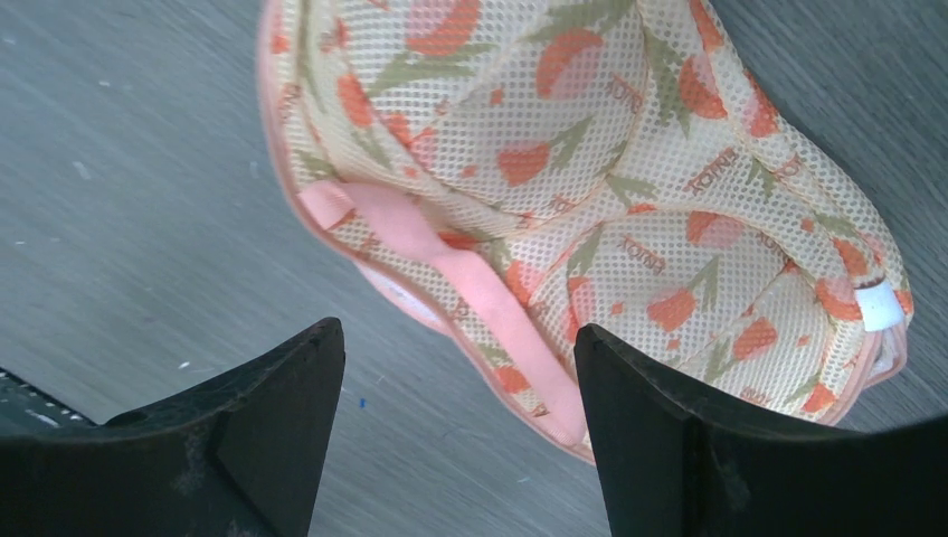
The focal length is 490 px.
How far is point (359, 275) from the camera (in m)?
0.26
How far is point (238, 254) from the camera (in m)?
0.26
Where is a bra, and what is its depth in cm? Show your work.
Pixel: (541, 156)
Endpoints: (312, 231), (889, 231)
Span in pixels = 889 - 312 = 577 px
Real span ~ 24.6 cm
Depth = focal length * real span / span in pixels = 490 * 24.6 / 577 = 20.9 cm
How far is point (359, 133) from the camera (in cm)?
18.8
